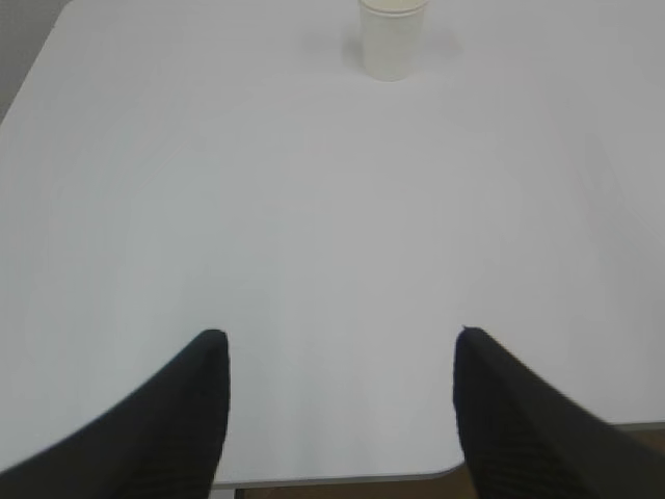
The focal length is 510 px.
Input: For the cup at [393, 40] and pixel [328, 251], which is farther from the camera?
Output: cup at [393, 40]
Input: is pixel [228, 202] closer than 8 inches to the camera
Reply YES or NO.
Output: NO
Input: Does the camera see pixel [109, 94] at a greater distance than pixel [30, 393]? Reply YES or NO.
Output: YES
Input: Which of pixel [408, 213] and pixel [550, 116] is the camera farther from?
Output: pixel [550, 116]
